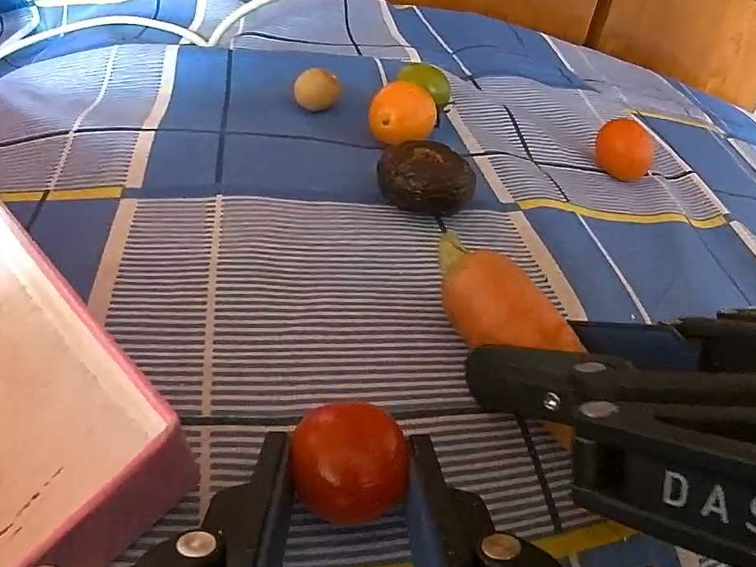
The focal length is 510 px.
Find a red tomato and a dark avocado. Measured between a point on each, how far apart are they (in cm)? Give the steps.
Red tomato: at (347, 449), depth ≈ 10.8 cm
Dark avocado: at (420, 177), depth ≈ 20.2 cm
Difference in the image plane ≈ 9.1 cm
Depth difference = 20.2 - 10.8 = 9.4 cm
Straight-line distance = √(difference in the image plane² + depth difference²) = √(9.1² + 9.4²) = 13.1 cm
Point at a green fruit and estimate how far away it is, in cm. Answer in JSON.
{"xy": [425, 76], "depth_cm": 26.3}
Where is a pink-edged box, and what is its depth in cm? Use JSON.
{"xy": [26, 445], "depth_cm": 11.5}
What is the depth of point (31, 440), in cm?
11.6
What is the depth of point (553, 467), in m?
0.14
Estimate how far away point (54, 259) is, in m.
0.17
